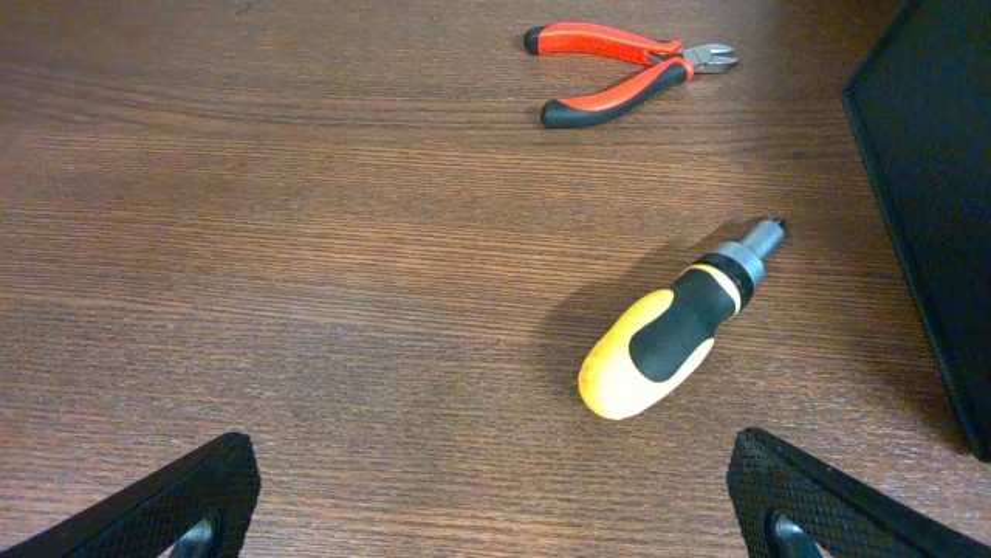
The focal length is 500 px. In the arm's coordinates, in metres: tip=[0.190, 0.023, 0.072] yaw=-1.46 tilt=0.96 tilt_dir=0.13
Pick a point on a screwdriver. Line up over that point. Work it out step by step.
Screwdriver: pixel (652, 349)
Spot straight below the gripper: (502, 502)
Offset right in the image ≈ 0.049 m
Offset up in the image ≈ 0.043 m
Image right, in the arm's axes = (cos(yaw), sin(yaw)) = (cos(-1.46), sin(-1.46)) = (0.111, -0.994)
Image up, in the arm's axes = (-sin(yaw), cos(yaw)) = (0.994, 0.111)
Move = offset right × image right + offset up × image up = 0.049 × (0.111, -0.994) + 0.043 × (0.994, 0.111) = (0.048, -0.044) m
Goal = tip + move = (0.190, 0.023) + (0.048, -0.044) = (0.238, -0.021) m
Length of the move = √(0.048² + (-0.044)²) = 0.065 m
Already lined up (within 0.02 m)? 0.065 ≥ 0.02, so no
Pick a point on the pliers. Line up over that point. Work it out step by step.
Pliers: pixel (675, 62)
Spot straight below the gripper: (502, 502)
Offset right in the image ≈ 0.088 m
Offset up in the image ≈ 0.202 m
Image right, in the arm's axes = (cos(yaw), sin(yaw)) = (cos(-1.46), sin(-1.46)) = (0.111, -0.994)
Image up, in the arm's axes = (-sin(yaw), cos(yaw)) = (0.994, 0.111)
Move = offset right × image right + offset up × image up = 0.088 × (0.111, -0.994) + 0.202 × (0.994, 0.111) = (0.211, -0.065) m
Goal = tip + move = (0.190, 0.023) + (0.211, -0.065) = (0.401, -0.042) m
Length of the move = √(0.211² + (-0.065)²) = 0.221 m
Already lined up (within 0.02 m)? 0.221 ≥ 0.02, so no
